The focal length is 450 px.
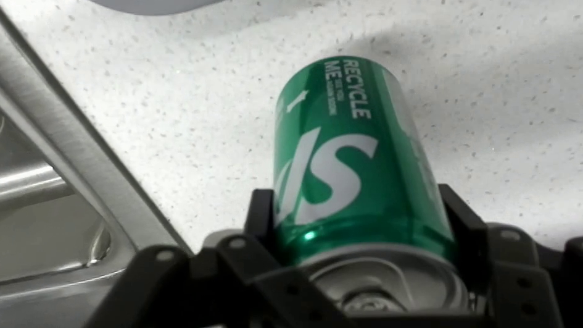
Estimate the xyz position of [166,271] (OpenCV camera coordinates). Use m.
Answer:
(-0.031, 0.026, 0.109)

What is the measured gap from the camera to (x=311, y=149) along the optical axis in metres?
0.152

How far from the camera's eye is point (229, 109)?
0.253 metres

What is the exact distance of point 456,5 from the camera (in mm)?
213

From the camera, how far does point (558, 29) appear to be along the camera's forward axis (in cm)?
22.1

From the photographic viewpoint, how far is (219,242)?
0.127 meters

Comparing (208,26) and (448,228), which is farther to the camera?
(208,26)

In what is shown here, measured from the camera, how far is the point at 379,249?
124 mm

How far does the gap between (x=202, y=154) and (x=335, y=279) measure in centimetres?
16.7

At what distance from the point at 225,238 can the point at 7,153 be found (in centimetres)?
41.8

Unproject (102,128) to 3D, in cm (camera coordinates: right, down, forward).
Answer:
(-11.3, -2.1, 26.3)

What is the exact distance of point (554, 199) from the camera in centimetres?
30.0

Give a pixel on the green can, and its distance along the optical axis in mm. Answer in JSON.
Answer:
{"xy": [352, 162], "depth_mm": 143}

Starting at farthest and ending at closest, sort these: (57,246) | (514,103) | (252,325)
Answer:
1. (57,246)
2. (514,103)
3. (252,325)

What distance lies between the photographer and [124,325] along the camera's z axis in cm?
9.1

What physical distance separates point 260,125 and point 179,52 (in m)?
0.061

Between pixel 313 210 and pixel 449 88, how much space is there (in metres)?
0.144

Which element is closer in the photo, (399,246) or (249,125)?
(399,246)
